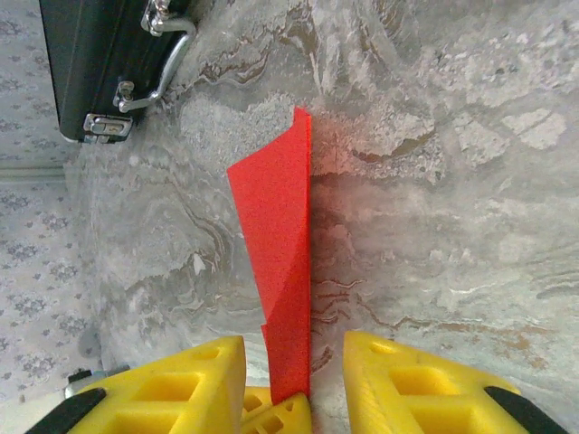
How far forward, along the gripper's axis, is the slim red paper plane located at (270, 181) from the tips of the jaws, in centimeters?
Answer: 12.1
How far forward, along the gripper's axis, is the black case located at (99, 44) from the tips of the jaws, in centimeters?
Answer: 21.6
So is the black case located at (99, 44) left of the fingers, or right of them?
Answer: left
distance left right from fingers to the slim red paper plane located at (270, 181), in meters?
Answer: left by 0.012
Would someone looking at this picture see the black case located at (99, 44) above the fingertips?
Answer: yes
